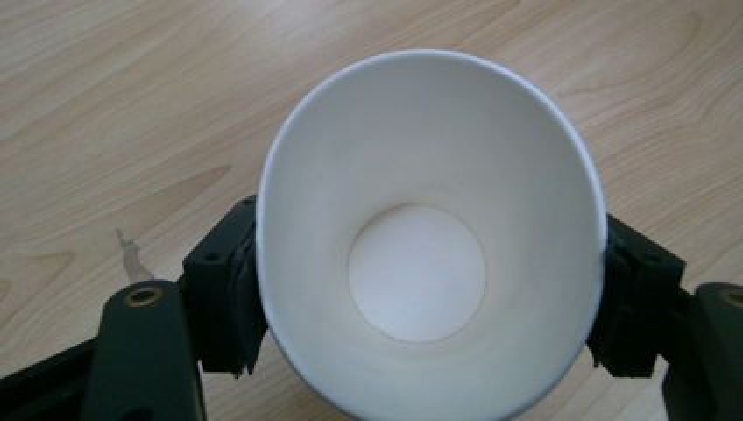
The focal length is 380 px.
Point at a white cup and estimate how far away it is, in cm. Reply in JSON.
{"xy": [431, 214], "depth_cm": 13.4}
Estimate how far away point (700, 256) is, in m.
0.162
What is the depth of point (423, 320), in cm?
12.2
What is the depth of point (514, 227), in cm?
10.0
